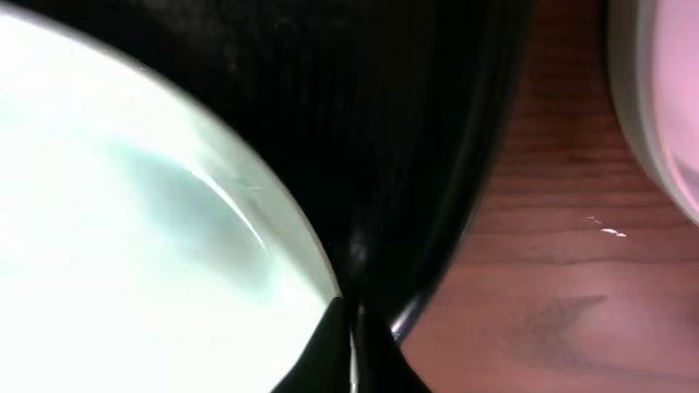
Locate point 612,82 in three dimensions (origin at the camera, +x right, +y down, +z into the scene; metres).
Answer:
(0.084, -0.036, 0.111)

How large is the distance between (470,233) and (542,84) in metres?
0.053

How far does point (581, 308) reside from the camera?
14.6 cm

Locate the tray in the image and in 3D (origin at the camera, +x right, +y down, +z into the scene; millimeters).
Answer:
(415,130), at (21, -19, 106)

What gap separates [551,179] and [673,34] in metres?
0.052

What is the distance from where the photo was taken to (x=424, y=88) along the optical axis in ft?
0.333

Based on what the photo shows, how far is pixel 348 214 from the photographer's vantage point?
0.115 m

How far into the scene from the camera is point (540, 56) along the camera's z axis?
10.6cm

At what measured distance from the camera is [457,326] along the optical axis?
0.455 feet

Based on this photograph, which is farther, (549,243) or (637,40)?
(549,243)

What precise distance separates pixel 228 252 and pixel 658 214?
0.520 feet

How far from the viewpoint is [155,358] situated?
0.121 metres

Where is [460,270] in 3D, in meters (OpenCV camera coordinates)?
(0.042, 0.027, 0.129)

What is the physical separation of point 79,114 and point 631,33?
158mm

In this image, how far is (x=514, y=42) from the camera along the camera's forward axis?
0.102m

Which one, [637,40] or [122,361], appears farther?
[122,361]

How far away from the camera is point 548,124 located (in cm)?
11.4
